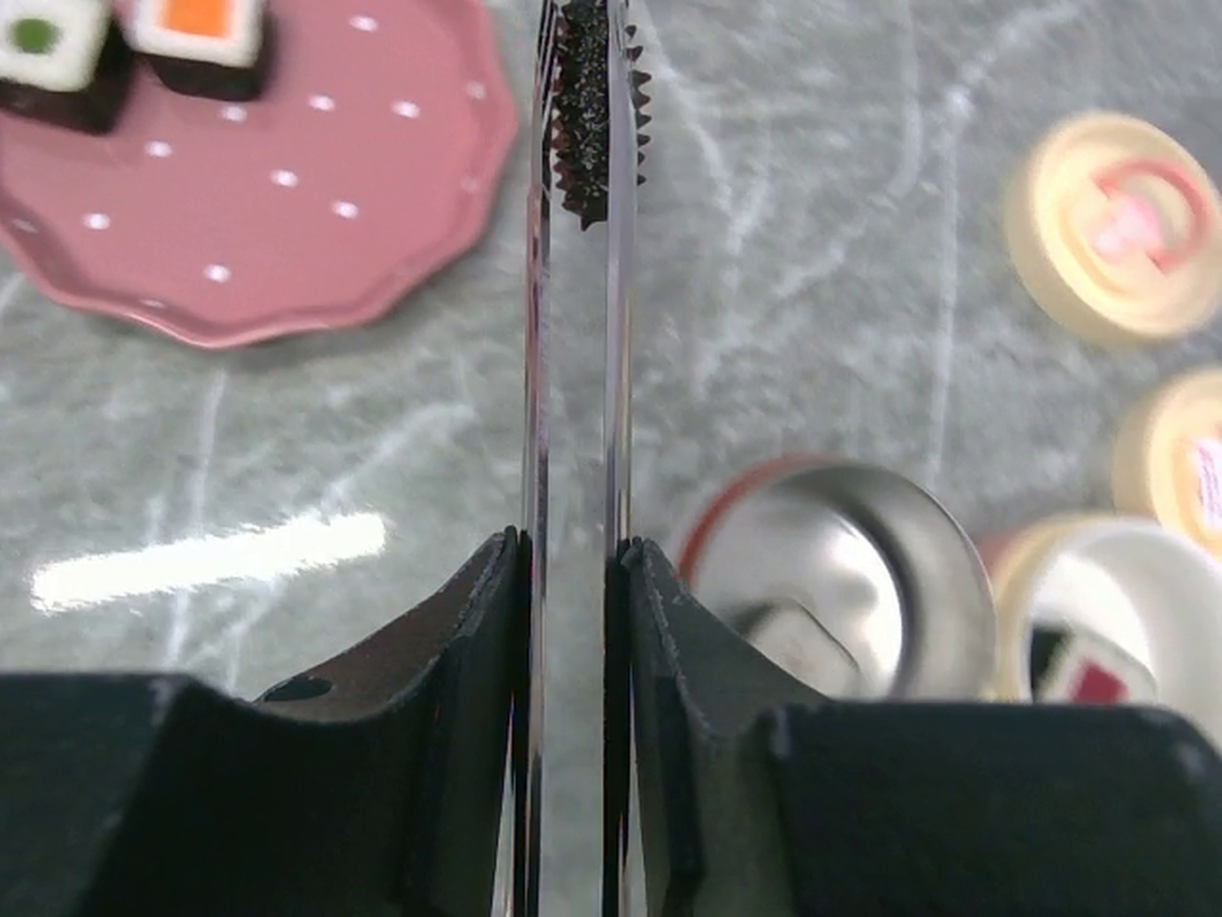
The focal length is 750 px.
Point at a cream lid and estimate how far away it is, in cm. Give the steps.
Position in the image: (1114, 211)
Opposite edges: (1113, 113), (1113, 344)
Size in pixels = 344 - 113 = 231 px
Actual size ~ 11.7 cm
Distance from the camera = focal length * actual size / size in pixels = 750 * 11.7 / 231 = 38.0 cm
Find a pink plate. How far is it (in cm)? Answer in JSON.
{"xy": [218, 224], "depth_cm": 27.1}
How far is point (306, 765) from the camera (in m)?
0.046
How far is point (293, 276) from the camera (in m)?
0.273
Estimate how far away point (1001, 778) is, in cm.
3.2
